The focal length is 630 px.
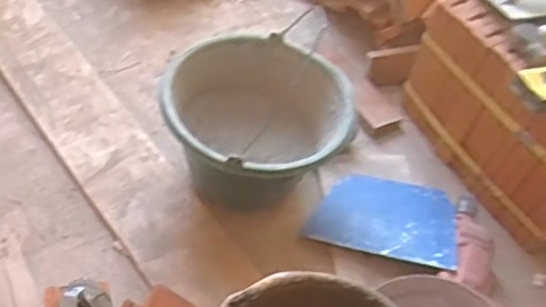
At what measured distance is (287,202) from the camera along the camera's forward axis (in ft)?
3.38

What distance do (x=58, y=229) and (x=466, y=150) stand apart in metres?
0.65

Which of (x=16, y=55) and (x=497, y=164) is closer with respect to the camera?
(x=497, y=164)

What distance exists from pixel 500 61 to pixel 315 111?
255 mm

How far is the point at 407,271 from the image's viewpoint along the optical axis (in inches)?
36.77

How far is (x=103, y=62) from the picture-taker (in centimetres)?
116.7

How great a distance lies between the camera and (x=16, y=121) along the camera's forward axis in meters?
1.04

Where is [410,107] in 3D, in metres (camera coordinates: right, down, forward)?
(0.227, -0.074, 1.164)

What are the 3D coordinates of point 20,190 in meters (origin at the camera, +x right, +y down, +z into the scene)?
(-0.402, 0.057, 0.960)

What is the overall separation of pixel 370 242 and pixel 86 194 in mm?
438

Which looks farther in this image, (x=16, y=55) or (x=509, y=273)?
(x=16, y=55)

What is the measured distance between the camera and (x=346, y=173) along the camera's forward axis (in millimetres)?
1062

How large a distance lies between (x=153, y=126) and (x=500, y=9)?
0.54 metres

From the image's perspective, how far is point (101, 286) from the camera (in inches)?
22.79

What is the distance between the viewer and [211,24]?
1.30m

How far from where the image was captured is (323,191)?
1037mm

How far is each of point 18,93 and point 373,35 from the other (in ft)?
2.20

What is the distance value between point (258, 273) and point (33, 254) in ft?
1.10

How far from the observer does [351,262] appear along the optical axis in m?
0.96

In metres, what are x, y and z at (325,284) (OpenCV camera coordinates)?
(0.056, 0.150, 0.730)
